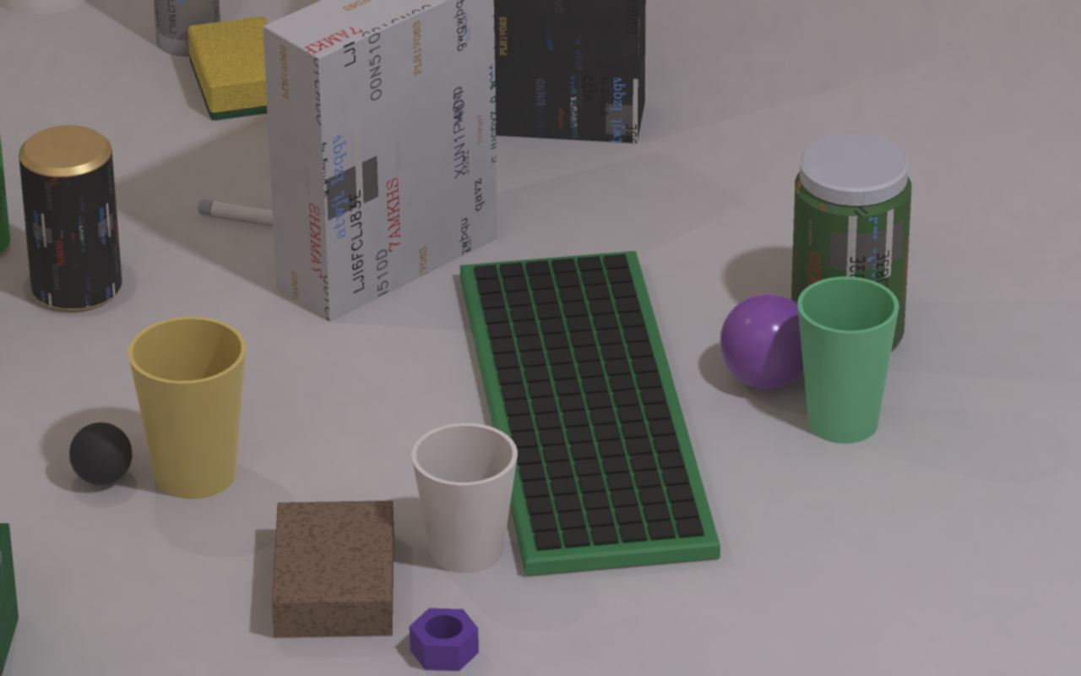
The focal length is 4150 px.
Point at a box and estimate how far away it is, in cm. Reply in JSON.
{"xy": [334, 569], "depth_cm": 269.2}
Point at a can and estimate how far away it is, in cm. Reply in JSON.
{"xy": [70, 217], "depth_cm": 294.2}
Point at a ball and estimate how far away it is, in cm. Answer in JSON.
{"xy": [763, 341], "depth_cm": 286.3}
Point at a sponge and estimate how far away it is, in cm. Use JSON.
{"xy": [230, 67], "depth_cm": 321.2}
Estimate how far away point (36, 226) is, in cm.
295.6
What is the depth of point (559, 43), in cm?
313.3
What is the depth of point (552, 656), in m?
2.663
